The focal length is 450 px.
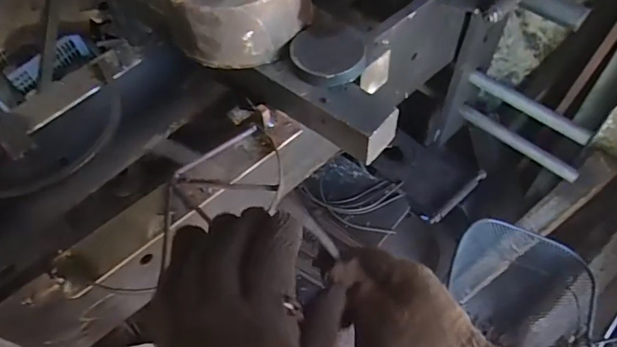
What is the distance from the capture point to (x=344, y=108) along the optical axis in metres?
0.464

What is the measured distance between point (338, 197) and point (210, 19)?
70.0cm

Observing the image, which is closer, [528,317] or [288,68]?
[288,68]

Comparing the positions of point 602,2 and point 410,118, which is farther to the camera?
point 410,118

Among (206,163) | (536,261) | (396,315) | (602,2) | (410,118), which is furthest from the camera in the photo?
(410,118)

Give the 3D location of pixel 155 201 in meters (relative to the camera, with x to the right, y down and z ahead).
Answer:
(-0.155, 0.028, 0.455)

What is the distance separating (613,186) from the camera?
93.1 cm

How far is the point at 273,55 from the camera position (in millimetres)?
491

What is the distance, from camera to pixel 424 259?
4.066 ft

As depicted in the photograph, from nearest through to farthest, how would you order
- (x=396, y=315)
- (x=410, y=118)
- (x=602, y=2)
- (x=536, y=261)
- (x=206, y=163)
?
(x=396, y=315)
(x=206, y=163)
(x=602, y=2)
(x=536, y=261)
(x=410, y=118)

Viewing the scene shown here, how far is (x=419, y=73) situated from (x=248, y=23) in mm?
390

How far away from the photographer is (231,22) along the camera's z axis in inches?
17.60

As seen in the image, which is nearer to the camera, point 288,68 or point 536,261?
point 288,68

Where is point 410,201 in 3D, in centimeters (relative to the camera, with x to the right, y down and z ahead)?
(24.6, 6.9, 108.4)

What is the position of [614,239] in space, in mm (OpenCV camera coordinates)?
(641, 139, 941)

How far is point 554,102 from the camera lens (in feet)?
3.568

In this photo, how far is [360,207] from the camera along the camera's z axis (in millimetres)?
1088

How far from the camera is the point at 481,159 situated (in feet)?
4.092

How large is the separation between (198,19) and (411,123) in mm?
869

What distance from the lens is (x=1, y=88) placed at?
3.445 ft

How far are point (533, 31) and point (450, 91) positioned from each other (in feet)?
1.183

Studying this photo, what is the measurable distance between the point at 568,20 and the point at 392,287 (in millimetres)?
533

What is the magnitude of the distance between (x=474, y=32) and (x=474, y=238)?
0.602 metres
